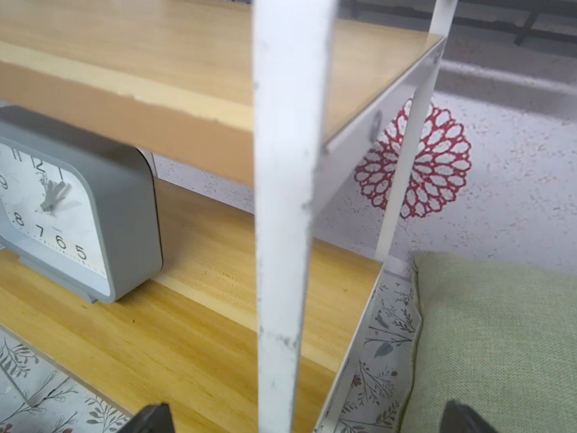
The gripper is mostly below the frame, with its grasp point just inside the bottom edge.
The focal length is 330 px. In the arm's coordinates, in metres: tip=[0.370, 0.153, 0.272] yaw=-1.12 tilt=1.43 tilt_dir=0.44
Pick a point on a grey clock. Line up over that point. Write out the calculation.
Grey clock: pixel (64, 186)
Where the gripper would land: (308, 425)
Error right in the image: about -0.159 m
Error up in the image: about 0.144 m
Image right, in the arm's axes = (cos(yaw), sin(yaw)) = (cos(-1.12), sin(-1.12)) = (0.436, -0.900)
Image up, in the arm's axes = (-sin(yaw), cos(yaw)) = (0.900, 0.436)
Move = error right * image right + error up * image up = -0.159 * (0.436, -0.900) + 0.144 * (0.900, 0.436) = (0.060, 0.206) m
Goal = tip + move = (0.370, 0.153) + (0.060, 0.206) = (0.430, 0.359) m
Length of the move = sqrt(0.060^2 + 0.206^2) = 0.215 m
Already lined up (within 0.02 m)? 0.215 >= 0.02, so no
